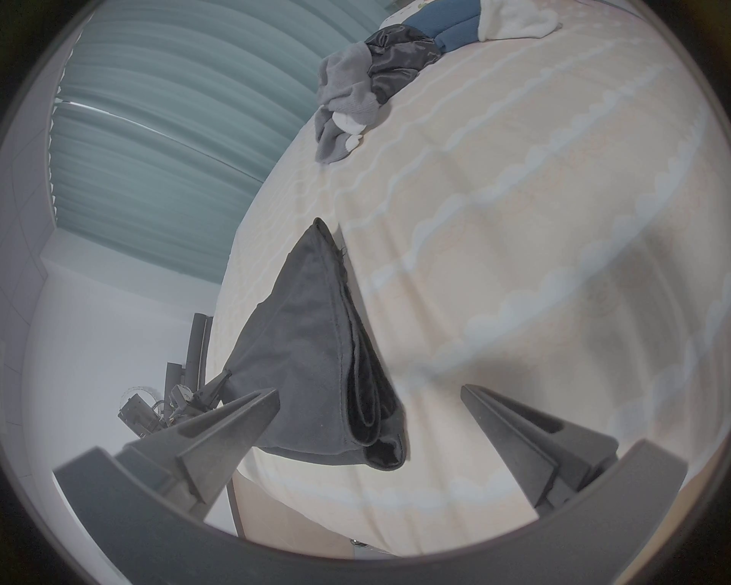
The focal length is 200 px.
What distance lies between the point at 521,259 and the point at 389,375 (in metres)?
0.11

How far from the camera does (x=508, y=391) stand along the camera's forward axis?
0.08m

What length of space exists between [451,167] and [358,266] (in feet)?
0.39

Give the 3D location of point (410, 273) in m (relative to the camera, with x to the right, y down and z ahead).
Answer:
(0.032, -0.014, 0.140)

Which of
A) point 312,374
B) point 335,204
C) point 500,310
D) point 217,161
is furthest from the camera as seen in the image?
point 217,161

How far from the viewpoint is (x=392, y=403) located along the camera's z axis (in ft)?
0.38

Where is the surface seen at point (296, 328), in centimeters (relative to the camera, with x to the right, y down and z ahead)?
(-7.1, 3.6, 19.5)

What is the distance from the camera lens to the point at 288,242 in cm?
34.2

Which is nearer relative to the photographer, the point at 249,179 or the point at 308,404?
the point at 308,404

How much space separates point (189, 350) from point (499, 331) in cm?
267.6

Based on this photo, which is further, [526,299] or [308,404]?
[308,404]

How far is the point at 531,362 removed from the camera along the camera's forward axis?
75 mm

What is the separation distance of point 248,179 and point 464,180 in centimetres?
178.2

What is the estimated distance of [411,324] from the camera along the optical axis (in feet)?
0.42

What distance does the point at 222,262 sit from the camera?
200.3 cm

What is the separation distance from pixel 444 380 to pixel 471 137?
193 millimetres

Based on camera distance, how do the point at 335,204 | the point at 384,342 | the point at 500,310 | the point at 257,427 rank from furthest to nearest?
the point at 335,204 → the point at 384,342 → the point at 500,310 → the point at 257,427

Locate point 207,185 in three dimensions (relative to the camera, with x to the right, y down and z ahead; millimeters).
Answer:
(-1318, -896, 1238)

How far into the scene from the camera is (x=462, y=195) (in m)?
0.13

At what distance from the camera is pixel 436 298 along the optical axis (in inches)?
4.77

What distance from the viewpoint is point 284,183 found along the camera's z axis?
55.3 cm

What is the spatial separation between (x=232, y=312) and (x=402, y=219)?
24.91 inches

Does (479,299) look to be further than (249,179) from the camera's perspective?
No
